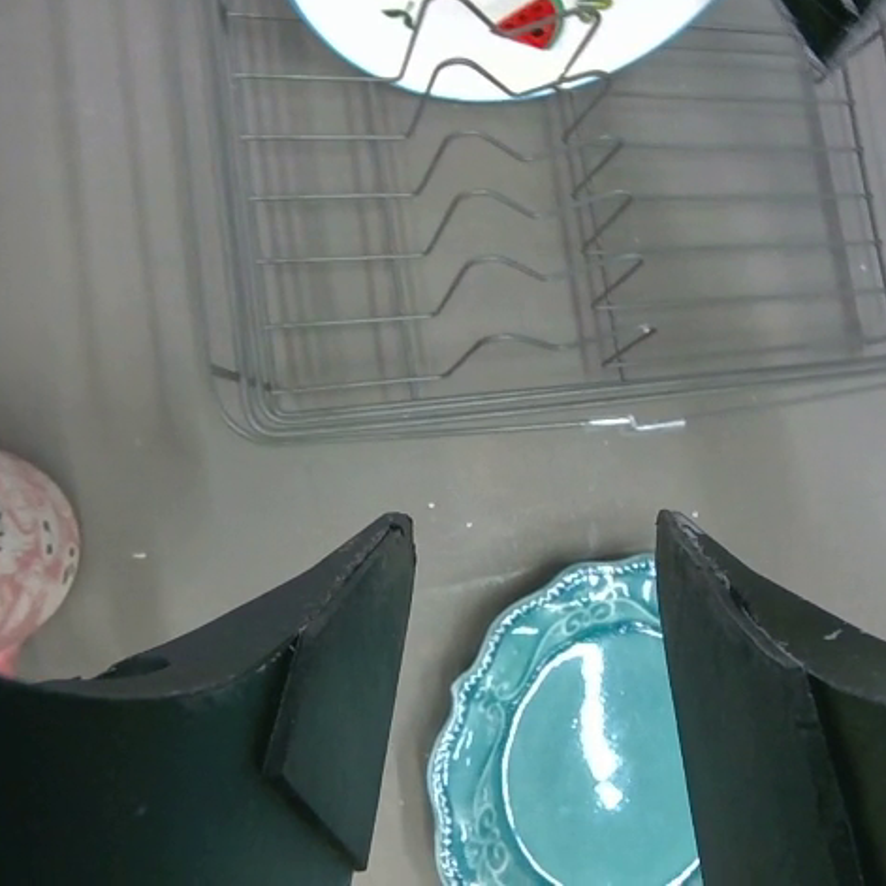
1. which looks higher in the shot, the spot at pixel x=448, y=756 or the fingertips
The fingertips.
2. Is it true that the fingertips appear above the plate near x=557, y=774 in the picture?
Yes.
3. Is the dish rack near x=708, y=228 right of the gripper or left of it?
Right.
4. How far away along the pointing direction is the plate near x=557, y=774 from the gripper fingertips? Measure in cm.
Roughly 2.2 cm.
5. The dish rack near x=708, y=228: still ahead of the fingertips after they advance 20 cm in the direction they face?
Yes.
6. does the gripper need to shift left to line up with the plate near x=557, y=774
No.
